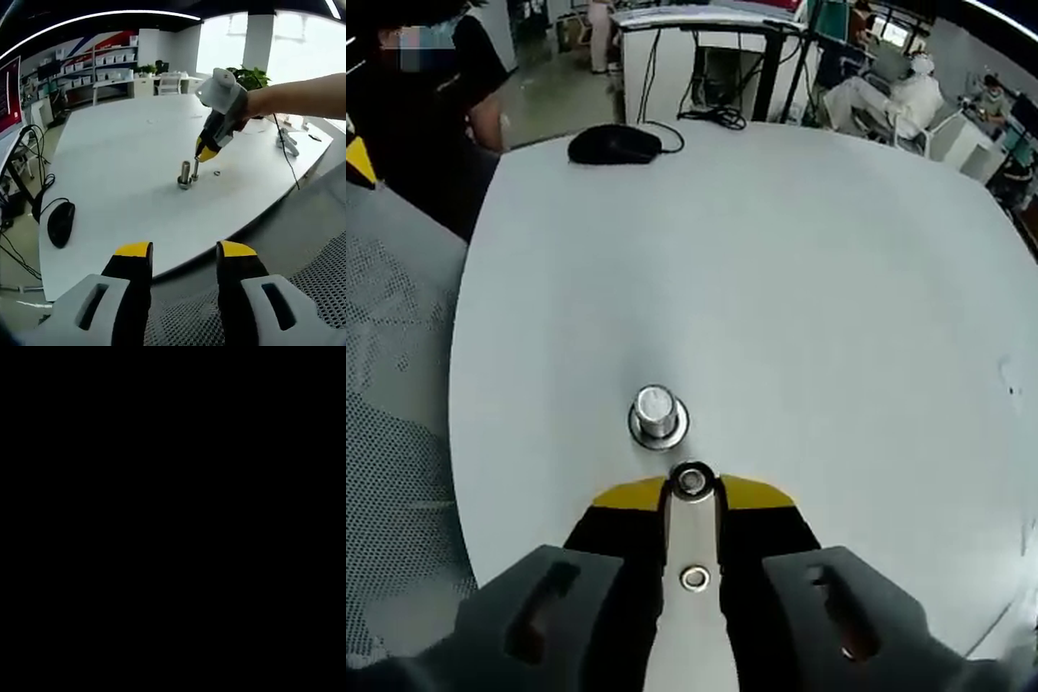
closest to cam between the washer located at 692,481 and the table located at 806,288? Answer: the washer
What's the z-distance of the larger bolt located at 658,411 from the camera? Answer: 13.0 centimeters
How distant is the point at 545,411 from the larger bolt located at 658,411? Answer: 10.7 centimeters
Is the point at 619,499 or the point at 545,411 the nearer one? Answer: the point at 619,499
So how far away from us is the point at 905,187 in this picture? Answer: 35.8 centimeters
Quick one: the point at 659,165 nearer the lens than the point at 507,386? Reply YES or NO. Answer: NO
What's the length of the vector from the point at 657,264 to the washer located at 692,481? Answer: 18.1 centimeters
Find the distance between the point at 696,154 and the camera. Answer: 31.9 centimeters
